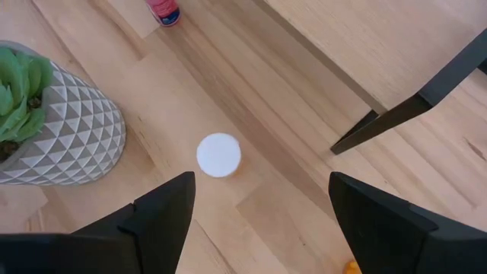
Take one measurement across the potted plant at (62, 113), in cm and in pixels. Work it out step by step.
Physical span ≈ 12.4 cm
Endpoints: (62, 68), (62, 184)
Span in the image = 184 - 68 = 116 px
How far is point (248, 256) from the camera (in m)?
0.29
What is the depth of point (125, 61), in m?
0.36
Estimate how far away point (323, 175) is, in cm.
30.0
